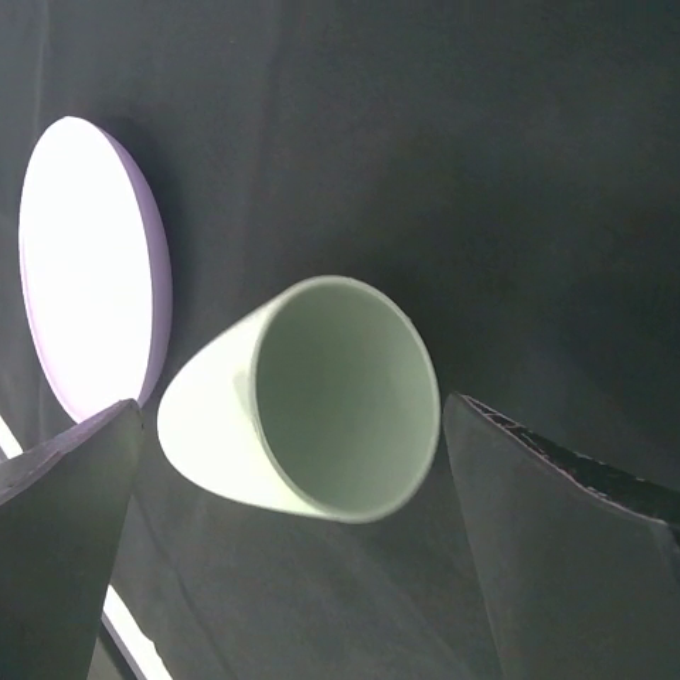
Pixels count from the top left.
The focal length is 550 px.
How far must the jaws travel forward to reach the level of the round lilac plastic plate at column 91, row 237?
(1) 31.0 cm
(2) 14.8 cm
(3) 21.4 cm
3
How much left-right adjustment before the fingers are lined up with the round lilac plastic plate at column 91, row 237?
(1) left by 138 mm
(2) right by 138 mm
1
